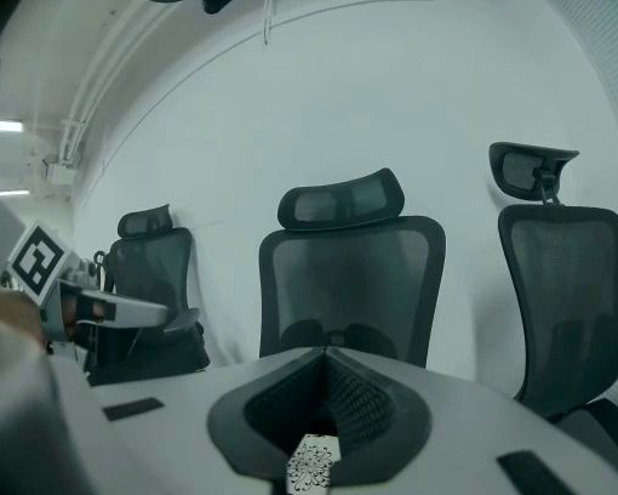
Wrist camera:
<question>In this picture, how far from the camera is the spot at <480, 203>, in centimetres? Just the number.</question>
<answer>45.2</answer>
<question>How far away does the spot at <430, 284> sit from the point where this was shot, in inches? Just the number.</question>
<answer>13.2</answer>
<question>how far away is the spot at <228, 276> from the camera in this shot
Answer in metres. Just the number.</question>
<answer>0.820</answer>
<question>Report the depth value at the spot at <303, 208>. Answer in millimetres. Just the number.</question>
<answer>541</answer>
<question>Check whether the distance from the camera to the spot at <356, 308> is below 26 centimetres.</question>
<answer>no</answer>
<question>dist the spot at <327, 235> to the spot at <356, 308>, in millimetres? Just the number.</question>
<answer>207</answer>
